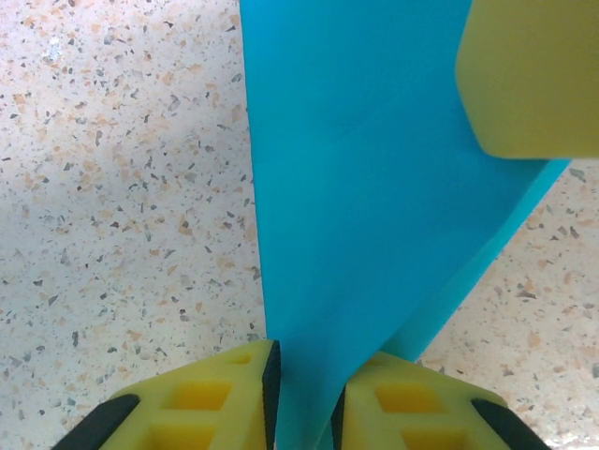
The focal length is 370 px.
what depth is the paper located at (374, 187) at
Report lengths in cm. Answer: Roughly 9.3 centimetres
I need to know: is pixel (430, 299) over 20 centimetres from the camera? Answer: No
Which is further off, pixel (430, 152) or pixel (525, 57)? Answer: Pixel (430, 152)
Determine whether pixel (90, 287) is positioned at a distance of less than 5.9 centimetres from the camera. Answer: No
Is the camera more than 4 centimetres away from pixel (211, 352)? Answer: Yes
